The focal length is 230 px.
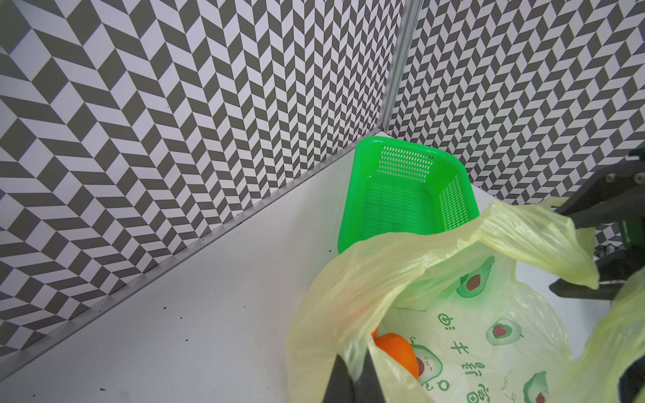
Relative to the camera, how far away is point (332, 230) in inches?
19.61

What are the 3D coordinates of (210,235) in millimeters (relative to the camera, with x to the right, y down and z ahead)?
(-264, 39, 456)

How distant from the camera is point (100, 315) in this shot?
0.354 meters

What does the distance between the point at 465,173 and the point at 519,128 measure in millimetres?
212

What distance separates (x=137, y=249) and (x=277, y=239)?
22.5cm

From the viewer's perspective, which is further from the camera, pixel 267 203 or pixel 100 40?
pixel 267 203

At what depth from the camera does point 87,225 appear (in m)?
0.298

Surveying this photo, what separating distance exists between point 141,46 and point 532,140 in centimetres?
75.9

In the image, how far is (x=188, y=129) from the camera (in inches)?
12.82

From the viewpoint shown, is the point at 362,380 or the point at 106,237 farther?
the point at 106,237

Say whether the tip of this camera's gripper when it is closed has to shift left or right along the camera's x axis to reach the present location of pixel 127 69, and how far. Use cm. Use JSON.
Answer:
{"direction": "left", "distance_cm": 23.5}

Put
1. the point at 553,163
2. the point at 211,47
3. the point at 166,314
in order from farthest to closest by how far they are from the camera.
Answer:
the point at 553,163 > the point at 166,314 > the point at 211,47

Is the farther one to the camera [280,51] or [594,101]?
[594,101]

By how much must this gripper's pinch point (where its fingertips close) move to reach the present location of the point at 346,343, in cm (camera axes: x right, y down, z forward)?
(0.2, -0.6, -1.2)

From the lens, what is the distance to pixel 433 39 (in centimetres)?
57.7

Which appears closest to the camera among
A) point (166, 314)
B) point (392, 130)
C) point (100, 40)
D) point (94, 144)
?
point (100, 40)

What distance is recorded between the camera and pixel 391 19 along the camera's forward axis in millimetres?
536

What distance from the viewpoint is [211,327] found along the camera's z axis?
359 mm

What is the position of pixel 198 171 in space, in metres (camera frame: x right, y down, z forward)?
(-0.235, -0.068, 0.372)

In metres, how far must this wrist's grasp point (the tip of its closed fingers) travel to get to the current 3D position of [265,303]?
0.335

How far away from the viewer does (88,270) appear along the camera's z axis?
328 millimetres

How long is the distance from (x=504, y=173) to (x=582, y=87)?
22.4cm

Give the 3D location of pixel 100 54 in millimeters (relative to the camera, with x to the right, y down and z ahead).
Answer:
(-243, -152, 229)

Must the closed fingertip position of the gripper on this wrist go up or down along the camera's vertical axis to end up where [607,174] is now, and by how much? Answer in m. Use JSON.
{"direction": "up", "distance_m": 0.079}

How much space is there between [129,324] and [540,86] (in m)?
0.892

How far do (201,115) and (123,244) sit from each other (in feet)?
0.729

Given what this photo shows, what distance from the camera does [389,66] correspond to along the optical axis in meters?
0.638
